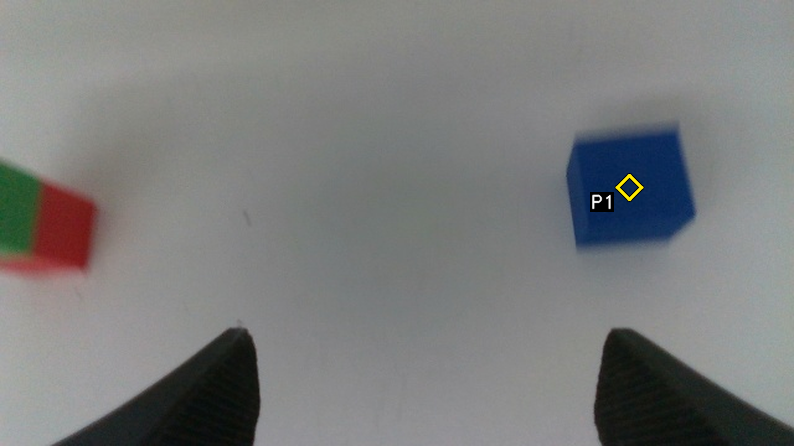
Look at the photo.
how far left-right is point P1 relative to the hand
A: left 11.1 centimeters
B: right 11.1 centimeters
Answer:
B
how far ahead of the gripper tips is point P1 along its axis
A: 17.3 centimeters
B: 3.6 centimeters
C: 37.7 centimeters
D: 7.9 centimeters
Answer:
A
